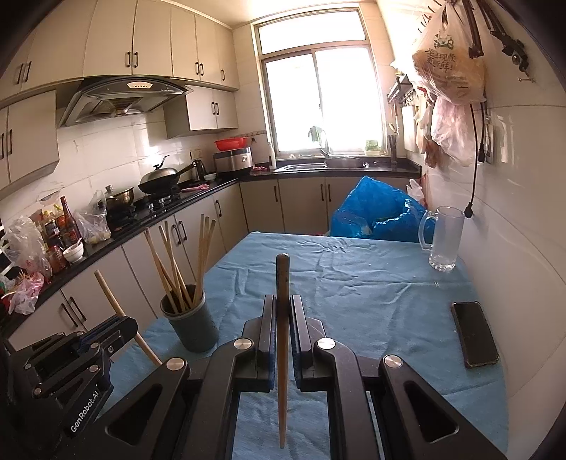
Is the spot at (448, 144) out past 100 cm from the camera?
No.
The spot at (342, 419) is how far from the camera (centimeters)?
About 4 cm.
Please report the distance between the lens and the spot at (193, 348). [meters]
About 0.33 m.
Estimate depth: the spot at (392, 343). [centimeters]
About 31 cm.
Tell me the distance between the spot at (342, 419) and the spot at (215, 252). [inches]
About 63 in.
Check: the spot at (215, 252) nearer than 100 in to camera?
Yes.
